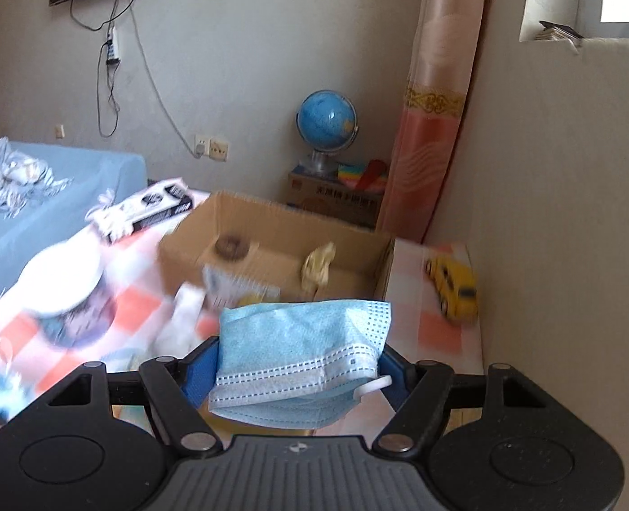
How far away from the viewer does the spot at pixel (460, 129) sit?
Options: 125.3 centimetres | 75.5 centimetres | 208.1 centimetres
75.5 centimetres

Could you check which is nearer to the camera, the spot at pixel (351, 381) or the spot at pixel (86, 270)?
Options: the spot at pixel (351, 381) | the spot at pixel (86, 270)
the spot at pixel (351, 381)

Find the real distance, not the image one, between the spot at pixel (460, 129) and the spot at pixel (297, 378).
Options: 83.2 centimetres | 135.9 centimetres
83.2 centimetres

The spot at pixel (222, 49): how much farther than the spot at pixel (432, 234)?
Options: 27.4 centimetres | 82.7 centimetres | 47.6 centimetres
27.4 centimetres

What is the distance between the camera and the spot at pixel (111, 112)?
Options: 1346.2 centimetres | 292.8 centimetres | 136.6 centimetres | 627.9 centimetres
136.6 centimetres

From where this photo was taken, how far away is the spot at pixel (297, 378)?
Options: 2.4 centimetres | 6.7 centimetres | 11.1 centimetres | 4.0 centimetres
11.1 centimetres

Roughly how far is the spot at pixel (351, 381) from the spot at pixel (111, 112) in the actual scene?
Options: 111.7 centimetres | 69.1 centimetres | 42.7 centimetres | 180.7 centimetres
180.7 centimetres

